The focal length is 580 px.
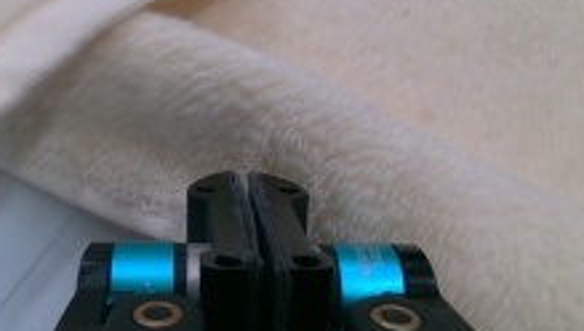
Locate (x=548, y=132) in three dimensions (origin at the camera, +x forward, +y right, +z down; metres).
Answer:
(0.145, 0.057, -0.007)

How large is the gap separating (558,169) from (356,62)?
0.168 ft

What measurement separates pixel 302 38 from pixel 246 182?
5.4cm

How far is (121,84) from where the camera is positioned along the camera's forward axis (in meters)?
0.113

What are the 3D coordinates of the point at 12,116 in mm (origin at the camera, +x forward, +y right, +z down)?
(113, -58, -11)

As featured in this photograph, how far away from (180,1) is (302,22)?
33 millimetres

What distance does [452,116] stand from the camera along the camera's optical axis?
145 mm

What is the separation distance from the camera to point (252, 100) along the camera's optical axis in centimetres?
11.2

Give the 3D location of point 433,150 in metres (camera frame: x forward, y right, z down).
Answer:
(0.113, 0.025, -0.003)

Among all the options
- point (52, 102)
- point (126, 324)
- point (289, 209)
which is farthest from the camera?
point (52, 102)

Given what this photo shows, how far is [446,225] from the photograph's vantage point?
0.106 metres

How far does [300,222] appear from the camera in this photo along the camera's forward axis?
9.9cm

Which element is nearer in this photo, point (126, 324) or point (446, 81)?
point (126, 324)

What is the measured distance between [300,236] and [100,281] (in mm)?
30

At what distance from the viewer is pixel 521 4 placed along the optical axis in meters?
0.163

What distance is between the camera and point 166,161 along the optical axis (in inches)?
4.52

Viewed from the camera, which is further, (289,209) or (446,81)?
(446,81)

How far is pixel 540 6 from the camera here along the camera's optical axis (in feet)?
0.534

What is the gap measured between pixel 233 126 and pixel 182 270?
3.9cm

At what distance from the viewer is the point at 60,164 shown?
4.43 inches

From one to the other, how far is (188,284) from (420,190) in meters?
0.048

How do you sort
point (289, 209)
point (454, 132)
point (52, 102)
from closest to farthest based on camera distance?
1. point (289, 209)
2. point (52, 102)
3. point (454, 132)
